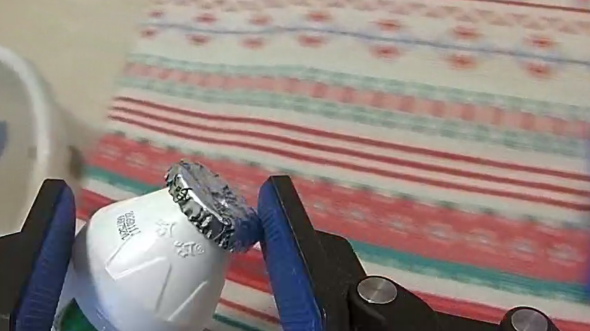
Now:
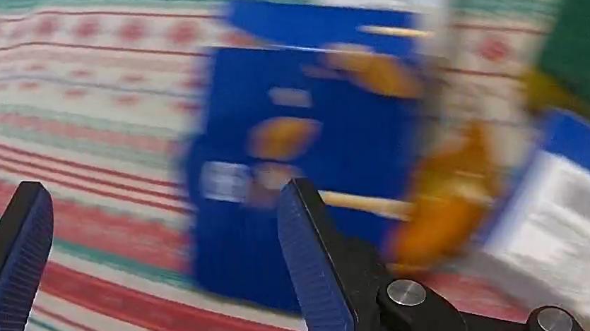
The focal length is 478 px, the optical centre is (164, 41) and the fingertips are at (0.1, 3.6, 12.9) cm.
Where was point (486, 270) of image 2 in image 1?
out of view
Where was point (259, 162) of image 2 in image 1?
out of view
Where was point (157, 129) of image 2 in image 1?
[516, 100]
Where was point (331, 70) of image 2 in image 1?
out of view
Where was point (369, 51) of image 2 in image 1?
out of view
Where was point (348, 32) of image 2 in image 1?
out of view
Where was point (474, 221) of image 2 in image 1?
out of view
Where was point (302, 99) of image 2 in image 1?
out of view
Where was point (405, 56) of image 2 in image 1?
out of view
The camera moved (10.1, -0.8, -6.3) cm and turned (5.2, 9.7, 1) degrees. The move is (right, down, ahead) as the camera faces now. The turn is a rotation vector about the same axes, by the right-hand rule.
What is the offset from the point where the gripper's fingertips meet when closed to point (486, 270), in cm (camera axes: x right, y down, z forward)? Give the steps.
Same point in image 1: out of view, so can't triangulate
Depth ≈ 11.7 cm
Right of the camera ≈ 10.5 cm
Down from the camera ≈ 7.5 cm
From the fingertips = (right, down, depth) - fingertips = (10.5, 7.5, 11.7) - (0.1, 3.6, 12.9) = (10.4, 3.9, -1.2) cm
Would closing now pinch that exact spot? no
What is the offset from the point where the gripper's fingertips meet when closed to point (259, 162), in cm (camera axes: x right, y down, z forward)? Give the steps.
Same point in image 1: out of view, so can't triangulate
Depth ≈ 14.3 cm
Right of the camera ≈ 3.0 cm
Down from the camera ≈ 3.8 cm
From the fingertips = (right, down, depth) - fingertips = (3.0, 3.8, 14.3) - (0.1, 3.6, 12.9) = (2.9, 0.2, 1.4) cm
Would closing now pinch that exact spot? maybe
